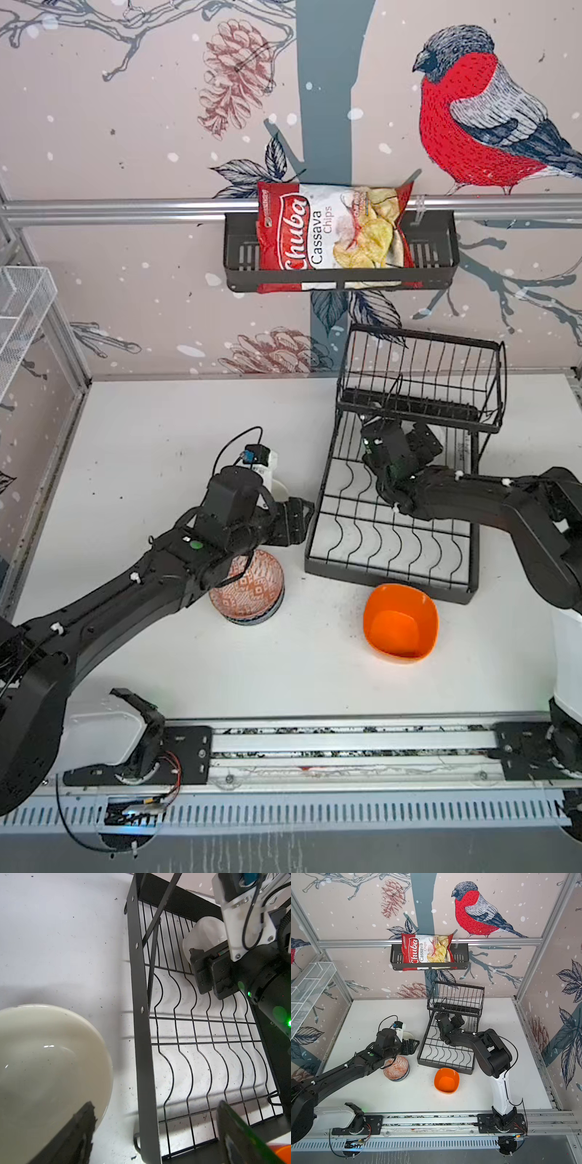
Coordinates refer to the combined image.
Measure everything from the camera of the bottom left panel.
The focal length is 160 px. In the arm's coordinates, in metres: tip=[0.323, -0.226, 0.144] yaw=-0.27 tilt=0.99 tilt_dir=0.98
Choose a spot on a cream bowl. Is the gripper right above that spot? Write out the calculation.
Cream bowl: pixel (10, 1074)
Spot straight below the gripper: (107, 1104)
Error right in the image ≈ -0.097 m
Error up in the image ≈ 0.026 m
Image right, in the arm's axes = (cos(yaw), sin(yaw)) = (cos(-0.27), sin(-0.27)) = (0.964, -0.267)
Image up, in the arm's axes = (-sin(yaw), cos(yaw)) = (0.267, 0.964)
Move = error right × image right + error up × image up = -0.097 × (0.964, -0.267) + 0.026 × (0.267, 0.964) = (-0.087, 0.051) m
Target = tip + move = (0.323, -0.226) + (-0.087, 0.051) = (0.236, -0.175) m
Length of the move = √((-0.087)² + 0.051²) = 0.101 m
Lined up (within 0.02 m)? 0.101 ≥ 0.02, so no
